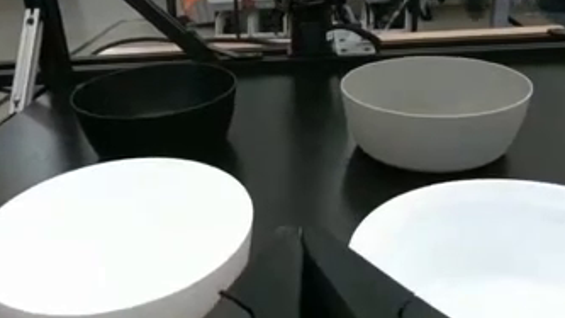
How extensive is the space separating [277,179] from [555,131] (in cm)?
25.8

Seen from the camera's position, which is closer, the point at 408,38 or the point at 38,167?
the point at 38,167

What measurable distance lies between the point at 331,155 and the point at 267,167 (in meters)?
0.060

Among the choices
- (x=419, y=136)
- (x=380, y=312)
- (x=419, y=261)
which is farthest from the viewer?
(x=419, y=136)

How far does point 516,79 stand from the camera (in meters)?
0.492

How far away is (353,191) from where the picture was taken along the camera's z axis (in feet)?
1.439

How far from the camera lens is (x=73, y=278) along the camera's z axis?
13.62 inches

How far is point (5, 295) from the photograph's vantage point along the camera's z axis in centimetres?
28.8

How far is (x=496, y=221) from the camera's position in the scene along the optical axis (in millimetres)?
304

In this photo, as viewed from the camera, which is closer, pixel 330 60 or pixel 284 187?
pixel 284 187

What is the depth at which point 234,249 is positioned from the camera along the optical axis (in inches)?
11.23

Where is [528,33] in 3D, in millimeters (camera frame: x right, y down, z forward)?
(326, -168, 755)

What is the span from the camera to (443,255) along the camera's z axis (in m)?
0.305

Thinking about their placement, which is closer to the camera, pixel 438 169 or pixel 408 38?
pixel 438 169

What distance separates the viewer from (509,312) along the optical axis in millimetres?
296

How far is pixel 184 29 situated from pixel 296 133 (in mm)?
283

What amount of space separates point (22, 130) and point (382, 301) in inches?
24.22

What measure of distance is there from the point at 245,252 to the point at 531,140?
0.318m

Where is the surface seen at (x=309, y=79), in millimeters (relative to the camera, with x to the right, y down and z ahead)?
(32, -99, 687)

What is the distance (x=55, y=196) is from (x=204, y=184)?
10.0 centimetres

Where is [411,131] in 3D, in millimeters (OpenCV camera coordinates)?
(100, -21, 440)

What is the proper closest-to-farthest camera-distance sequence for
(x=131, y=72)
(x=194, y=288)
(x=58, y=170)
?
(x=194, y=288), (x=58, y=170), (x=131, y=72)

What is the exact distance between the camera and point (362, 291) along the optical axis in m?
0.076
